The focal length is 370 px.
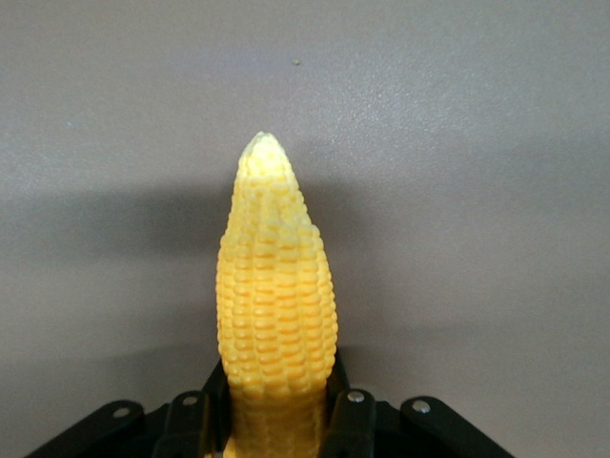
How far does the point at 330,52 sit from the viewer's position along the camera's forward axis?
5.54 inches

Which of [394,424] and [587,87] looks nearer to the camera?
[394,424]

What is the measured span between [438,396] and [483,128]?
11.5 centimetres

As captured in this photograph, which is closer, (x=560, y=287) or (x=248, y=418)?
(x=248, y=418)

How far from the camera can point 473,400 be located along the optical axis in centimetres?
16.1

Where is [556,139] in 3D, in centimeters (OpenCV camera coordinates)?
(9.8, -3.6, 14.4)

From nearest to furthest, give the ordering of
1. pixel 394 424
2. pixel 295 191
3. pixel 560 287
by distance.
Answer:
pixel 394 424 < pixel 295 191 < pixel 560 287

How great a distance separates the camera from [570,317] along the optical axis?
15.5cm

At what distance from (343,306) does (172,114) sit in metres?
0.105

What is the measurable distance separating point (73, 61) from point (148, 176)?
0.170 ft

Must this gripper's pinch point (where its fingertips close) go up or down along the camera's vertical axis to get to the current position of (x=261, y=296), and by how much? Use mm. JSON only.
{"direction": "up", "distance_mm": 38}

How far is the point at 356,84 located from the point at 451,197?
58 millimetres

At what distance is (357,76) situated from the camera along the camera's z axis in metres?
0.142

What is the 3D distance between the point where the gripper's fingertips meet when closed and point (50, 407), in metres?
0.107

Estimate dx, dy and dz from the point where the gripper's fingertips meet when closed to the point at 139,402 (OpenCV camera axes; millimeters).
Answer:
(-65, 18, 1)

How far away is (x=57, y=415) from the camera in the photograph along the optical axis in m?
0.165

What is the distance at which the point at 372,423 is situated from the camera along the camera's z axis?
99 millimetres

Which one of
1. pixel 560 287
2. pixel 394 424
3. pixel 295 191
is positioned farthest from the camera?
pixel 560 287

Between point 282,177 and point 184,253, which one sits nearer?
point 282,177

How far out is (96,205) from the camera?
0.496 ft

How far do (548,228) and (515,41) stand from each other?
0.244ft

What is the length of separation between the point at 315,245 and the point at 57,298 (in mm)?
116

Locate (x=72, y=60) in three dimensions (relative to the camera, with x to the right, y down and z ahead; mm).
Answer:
(-91, -66, 142)

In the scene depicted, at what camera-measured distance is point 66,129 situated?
14.6 centimetres

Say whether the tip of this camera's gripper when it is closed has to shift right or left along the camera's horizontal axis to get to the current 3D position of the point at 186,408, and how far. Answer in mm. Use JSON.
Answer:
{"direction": "left", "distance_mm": 25}

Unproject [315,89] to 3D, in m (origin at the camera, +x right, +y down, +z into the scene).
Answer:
(0.003, -0.055, 0.143)

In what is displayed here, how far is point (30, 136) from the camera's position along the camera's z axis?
0.146 metres
